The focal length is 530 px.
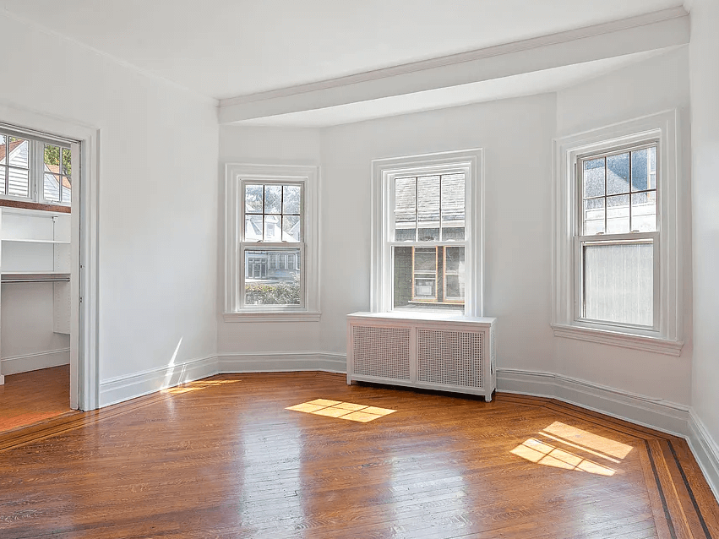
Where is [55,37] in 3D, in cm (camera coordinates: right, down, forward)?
(-230, -175, 392)

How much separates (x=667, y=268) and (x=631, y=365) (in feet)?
2.57

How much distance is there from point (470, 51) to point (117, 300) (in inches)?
142

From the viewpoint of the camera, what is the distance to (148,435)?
12.2 feet

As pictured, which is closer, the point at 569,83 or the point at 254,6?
the point at 254,6

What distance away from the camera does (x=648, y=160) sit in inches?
161

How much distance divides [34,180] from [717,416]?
6.43 metres

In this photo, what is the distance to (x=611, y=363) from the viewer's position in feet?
14.0

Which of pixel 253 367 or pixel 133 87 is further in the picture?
pixel 253 367

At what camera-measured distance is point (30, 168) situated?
5.71 meters

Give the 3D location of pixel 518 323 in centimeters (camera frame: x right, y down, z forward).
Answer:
(145, 50, 494)

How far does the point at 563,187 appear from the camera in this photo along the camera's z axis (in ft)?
15.2

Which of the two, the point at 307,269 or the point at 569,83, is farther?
the point at 307,269

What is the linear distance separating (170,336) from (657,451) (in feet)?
13.3

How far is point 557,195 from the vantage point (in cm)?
468

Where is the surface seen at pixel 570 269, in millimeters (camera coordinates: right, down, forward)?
(1799, -6, 4603)

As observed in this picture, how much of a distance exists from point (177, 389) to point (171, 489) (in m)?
2.31

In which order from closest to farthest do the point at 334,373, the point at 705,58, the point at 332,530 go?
the point at 332,530
the point at 705,58
the point at 334,373

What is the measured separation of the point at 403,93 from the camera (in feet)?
15.5

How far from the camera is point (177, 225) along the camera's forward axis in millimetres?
5101

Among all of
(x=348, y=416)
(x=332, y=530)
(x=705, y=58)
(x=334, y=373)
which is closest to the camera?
(x=332, y=530)

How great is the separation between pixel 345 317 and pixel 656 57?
3604mm

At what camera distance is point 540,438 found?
3717 mm
